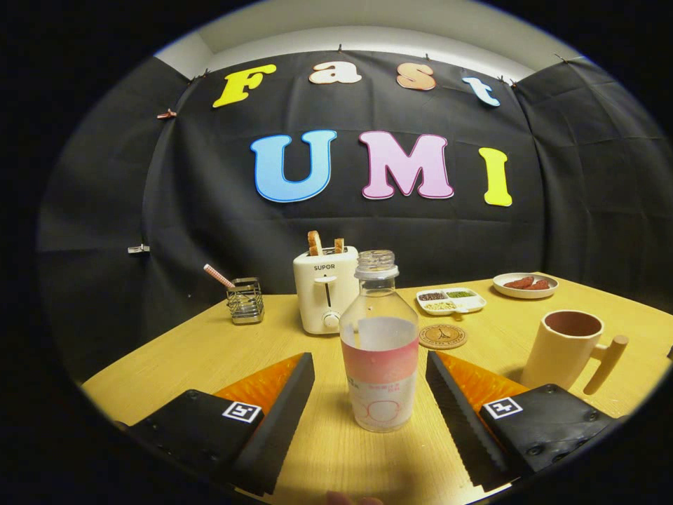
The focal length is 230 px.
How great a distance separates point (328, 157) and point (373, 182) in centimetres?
18.3

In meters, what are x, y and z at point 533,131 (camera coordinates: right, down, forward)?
(1.034, -0.807, 0.725)

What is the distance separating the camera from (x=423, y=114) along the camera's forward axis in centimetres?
72.4

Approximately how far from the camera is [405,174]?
2.382 feet

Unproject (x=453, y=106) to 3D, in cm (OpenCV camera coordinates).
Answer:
(48.4, -77.2, 72.7)

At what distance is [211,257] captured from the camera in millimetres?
724

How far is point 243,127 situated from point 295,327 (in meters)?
0.815

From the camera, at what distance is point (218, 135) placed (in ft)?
2.294

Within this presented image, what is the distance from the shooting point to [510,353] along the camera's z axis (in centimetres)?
23.8

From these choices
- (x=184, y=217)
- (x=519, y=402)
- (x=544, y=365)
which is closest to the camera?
(x=519, y=402)

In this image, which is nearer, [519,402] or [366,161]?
[519,402]

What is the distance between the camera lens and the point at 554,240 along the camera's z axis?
74.0 centimetres

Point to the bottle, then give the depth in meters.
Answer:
(380, 344), 0.138 meters

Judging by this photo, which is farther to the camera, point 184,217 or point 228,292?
point 184,217

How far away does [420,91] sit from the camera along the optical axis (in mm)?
720

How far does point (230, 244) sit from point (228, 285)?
12.53 inches

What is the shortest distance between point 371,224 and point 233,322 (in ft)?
1.717

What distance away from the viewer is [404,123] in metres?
0.722
